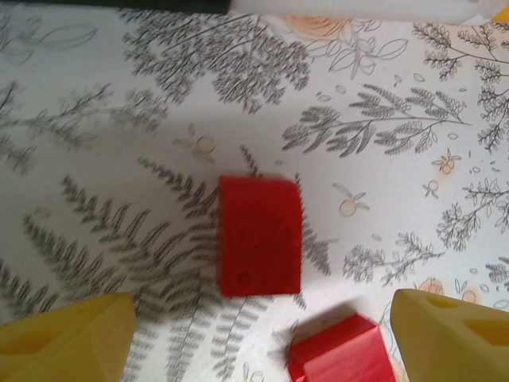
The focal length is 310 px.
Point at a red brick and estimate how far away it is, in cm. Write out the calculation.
Location: (259, 235)
Opposite edges: (259, 176), (259, 295)
Size in pixels = 295 - 176 = 119 px
Actual size ≈ 4.8 cm
Depth = focal length × actual size / size in pixels = 310 × 4.8 / 119 = 12.5 cm
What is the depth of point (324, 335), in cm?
13.9
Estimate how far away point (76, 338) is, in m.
0.066
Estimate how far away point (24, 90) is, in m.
0.118
